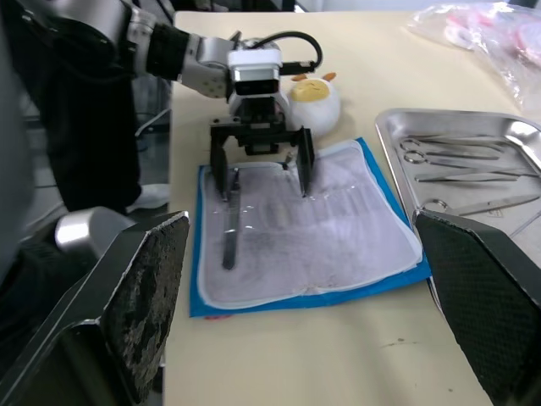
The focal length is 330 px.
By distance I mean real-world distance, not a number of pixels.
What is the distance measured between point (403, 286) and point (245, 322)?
120 mm

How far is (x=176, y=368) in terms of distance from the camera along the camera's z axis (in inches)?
8.44

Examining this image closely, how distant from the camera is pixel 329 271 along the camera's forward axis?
0.841ft

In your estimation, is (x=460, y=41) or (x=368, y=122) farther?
(x=460, y=41)

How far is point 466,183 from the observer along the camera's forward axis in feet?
1.169

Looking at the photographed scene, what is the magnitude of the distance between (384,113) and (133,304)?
41.1 cm

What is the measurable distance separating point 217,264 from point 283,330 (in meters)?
0.071

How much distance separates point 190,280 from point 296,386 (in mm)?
106

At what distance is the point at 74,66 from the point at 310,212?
0.916ft

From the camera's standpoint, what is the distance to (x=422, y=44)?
2.005ft

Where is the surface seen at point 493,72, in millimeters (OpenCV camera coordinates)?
(373, -218, 545)

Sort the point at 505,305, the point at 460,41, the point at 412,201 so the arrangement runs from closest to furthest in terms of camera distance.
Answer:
the point at 505,305 < the point at 412,201 < the point at 460,41

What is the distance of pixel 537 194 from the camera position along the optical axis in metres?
0.353

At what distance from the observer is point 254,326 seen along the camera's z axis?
0.233 metres

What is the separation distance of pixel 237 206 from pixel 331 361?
0.150 meters

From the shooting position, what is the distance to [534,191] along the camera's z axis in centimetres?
35.6

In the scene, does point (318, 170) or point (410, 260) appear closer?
point (410, 260)

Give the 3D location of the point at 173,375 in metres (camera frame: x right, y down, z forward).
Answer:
(-0.062, 0.110, 0.212)

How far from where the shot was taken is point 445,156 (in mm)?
387

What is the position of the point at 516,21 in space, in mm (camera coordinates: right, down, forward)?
(482, -355, 638)

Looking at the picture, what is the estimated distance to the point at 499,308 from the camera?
6.5 centimetres

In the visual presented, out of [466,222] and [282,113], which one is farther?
[282,113]

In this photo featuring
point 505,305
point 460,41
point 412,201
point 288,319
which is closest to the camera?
point 505,305
